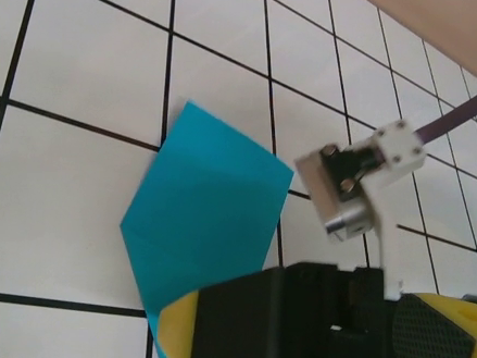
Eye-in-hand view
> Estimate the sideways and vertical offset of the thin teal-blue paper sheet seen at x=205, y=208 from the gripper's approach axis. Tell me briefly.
Go 1.3 centimeters right and 8.3 centimeters down.
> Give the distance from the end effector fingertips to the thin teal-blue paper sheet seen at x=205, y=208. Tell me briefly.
Distance is 18.7 centimeters.
